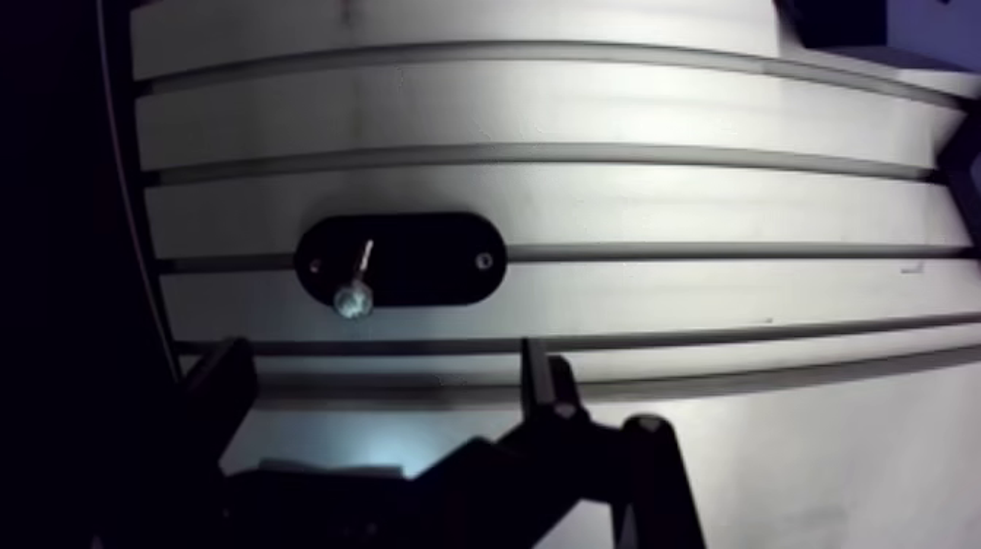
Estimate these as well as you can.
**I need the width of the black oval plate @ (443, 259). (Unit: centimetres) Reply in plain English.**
Around 4.3 cm, I'd say.

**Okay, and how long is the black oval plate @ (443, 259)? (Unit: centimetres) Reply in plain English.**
Around 10.5 cm long.

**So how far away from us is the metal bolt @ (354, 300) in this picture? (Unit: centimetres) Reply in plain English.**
Depth: 22.9 cm.

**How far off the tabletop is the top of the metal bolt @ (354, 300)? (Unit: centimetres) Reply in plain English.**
Its top is 5.3 cm up.

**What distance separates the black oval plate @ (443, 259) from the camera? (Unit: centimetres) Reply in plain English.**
Approximately 26.6 cm.

